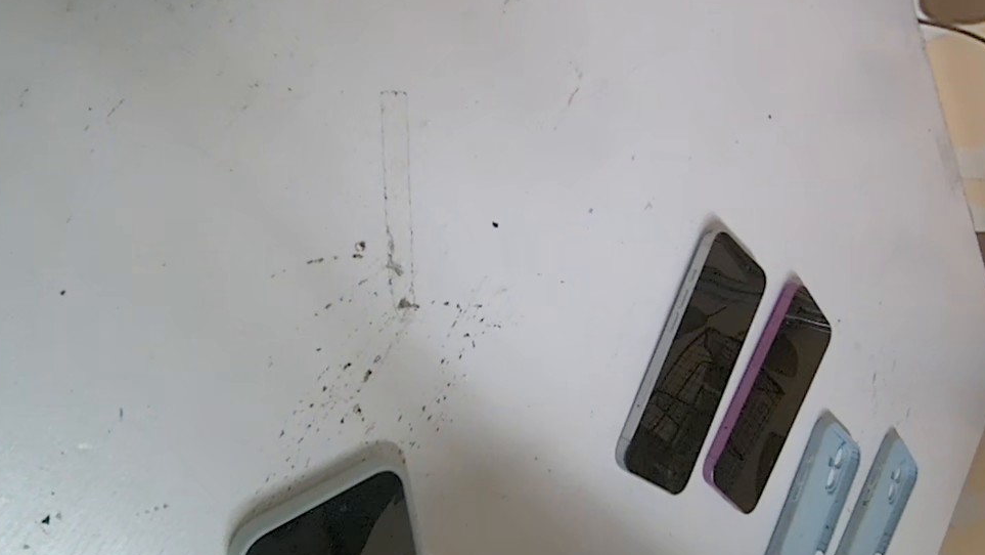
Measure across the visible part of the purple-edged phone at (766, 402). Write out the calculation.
True size ≈ 14.5 cm
Endpoints: (724, 495), (813, 302)
Apparent size = sqrt((813 - 724)^2 + (495 - 302)^2) = 213 px
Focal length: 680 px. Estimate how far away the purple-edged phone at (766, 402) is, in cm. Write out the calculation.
Depth = focal length * true size / apparent size = 680 * 14.5 / 213 = 46.3 cm
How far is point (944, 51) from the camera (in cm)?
60.8
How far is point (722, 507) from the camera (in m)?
0.472
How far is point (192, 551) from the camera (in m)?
0.251
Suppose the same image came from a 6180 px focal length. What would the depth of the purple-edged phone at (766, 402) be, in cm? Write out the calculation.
Depth = focal length * true size / apparent size = 6180 * 14.5 / 213 = 420.7 cm
